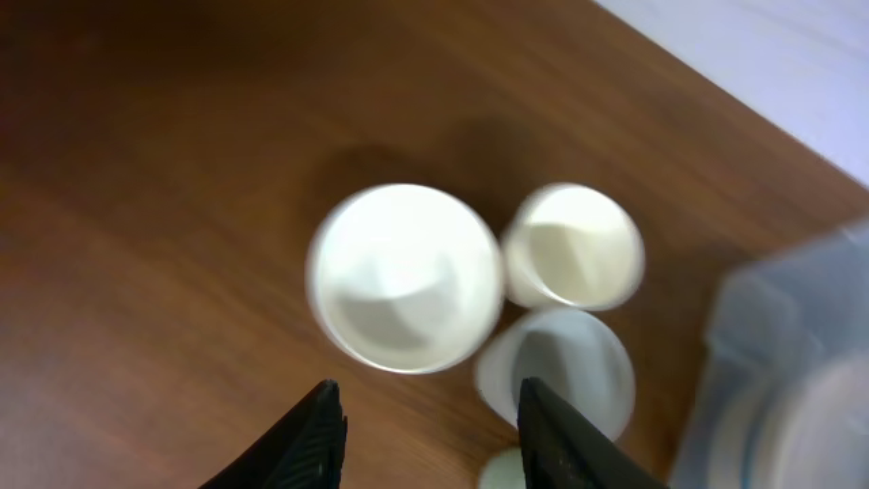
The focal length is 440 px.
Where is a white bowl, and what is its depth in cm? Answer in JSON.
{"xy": [405, 280], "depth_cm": 32.3}
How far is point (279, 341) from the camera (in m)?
0.295
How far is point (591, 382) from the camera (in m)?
0.276
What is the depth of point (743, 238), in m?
0.397
